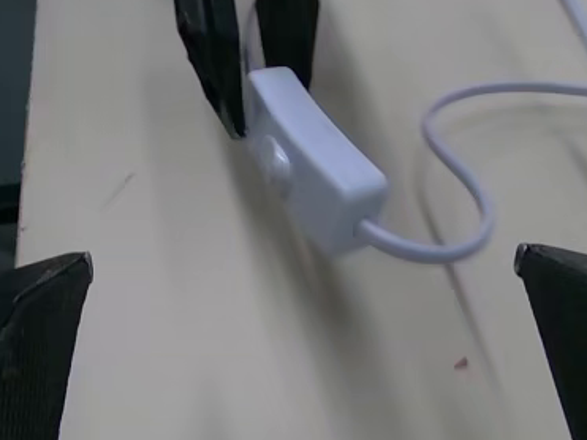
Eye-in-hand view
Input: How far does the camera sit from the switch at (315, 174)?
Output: 15.1 centimetres
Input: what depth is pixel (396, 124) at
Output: 29.5 centimetres
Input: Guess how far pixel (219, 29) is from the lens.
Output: 17.7 centimetres
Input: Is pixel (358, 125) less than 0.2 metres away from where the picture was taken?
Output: no
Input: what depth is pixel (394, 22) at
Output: 33.0 centimetres
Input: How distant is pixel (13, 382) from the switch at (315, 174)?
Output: 9.5 centimetres
